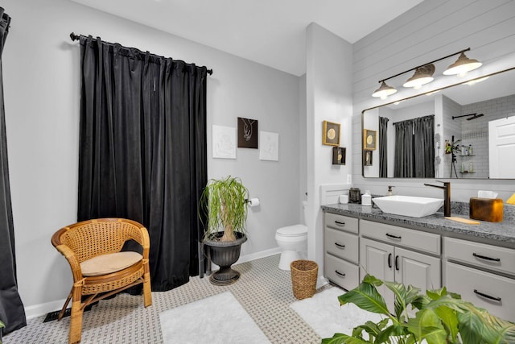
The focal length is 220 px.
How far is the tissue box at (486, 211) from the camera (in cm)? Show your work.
Opposite edges: (469, 210), (503, 210)
Actual size: about 24.4 cm
Size in pixels = 503 - 469 = 34 px
Depth = focal length * actual size / size in pixels = 220 * 24.4 / 34 = 157.9 cm
